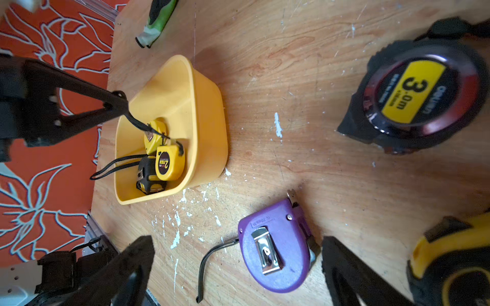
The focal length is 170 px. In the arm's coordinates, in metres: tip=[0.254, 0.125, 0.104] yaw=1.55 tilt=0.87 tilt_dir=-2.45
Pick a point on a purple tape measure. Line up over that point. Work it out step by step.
Purple tape measure: at (272, 249)
Spot straight below the gripper: (287, 223)
Error right in the picture ≈ -0.014 m
Error up in the picture ≈ -0.021 m
Picture right, in the arm's axes = (cos(yaw), sin(yaw)) = (cos(1.55), sin(1.55)) = (0.021, 1.000)
Picture up, in the arm's axes = (-sin(yaw), cos(yaw)) = (-1.000, 0.021)
Move = error right × picture right + error up × picture up = -0.014 × (0.021, 1.000) + (-0.021) × (-1.000, 0.021) = (0.021, -0.014) m
Target = tip + move = (0.254, 0.125) + (0.021, -0.014) = (0.275, 0.111) m
Distance to move = √(0.021² + (-0.014)²) = 0.025 m
Lined up before moving (within 0.02 m)? 0.025 ≥ 0.02, so no
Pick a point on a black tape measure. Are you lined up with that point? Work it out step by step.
Black tape measure: at (145, 172)
Spot straight below the gripper: (287, 223)
Error right in the picture ≈ -0.252 m
Error up in the picture ≈ 0.044 m
Picture right, in the arm's axes = (cos(yaw), sin(yaw)) = (cos(1.55), sin(1.55)) = (0.021, 1.000)
Picture up, in the arm's axes = (-sin(yaw), cos(yaw)) = (-1.000, 0.021)
Move = error right × picture right + error up × picture up = -0.252 × (0.021, 1.000) + 0.044 × (-1.000, 0.021) = (-0.049, -0.251) m
Target = tip + move = (0.254, 0.125) + (-0.049, -0.251) = (0.205, -0.126) m
Distance to move = √((-0.049)² + (-0.251)²) = 0.256 m
Lined up (within 0.02 m)? 0.256 ≥ 0.02, so no
